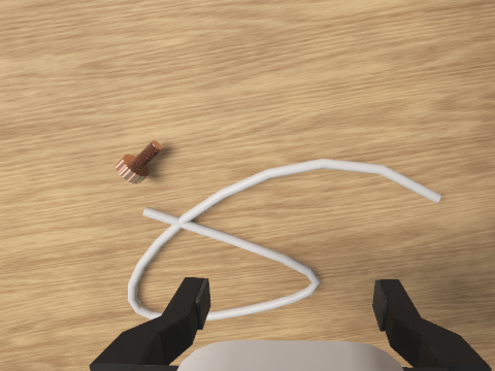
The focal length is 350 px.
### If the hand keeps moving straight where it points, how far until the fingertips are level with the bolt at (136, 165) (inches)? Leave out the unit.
2.7

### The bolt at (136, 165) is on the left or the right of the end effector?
left

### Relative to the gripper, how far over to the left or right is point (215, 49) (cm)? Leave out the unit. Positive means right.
-4.7

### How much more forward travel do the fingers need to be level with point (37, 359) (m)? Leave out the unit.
0.080

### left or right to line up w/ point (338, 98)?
right

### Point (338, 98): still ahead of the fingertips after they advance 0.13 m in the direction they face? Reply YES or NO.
NO

